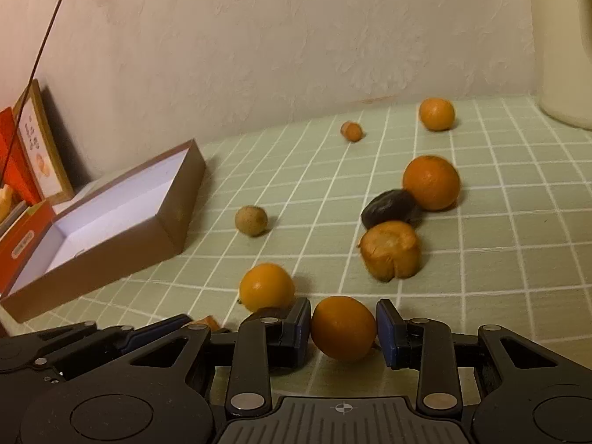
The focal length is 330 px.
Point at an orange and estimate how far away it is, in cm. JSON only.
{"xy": [431, 178], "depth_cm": 21.9}
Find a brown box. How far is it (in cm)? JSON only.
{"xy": [138, 232], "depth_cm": 25.4}
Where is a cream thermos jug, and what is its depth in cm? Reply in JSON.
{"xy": [584, 22], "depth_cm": 20.0}
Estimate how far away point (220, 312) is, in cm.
21.1
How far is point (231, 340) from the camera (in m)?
0.088
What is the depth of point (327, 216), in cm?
26.6
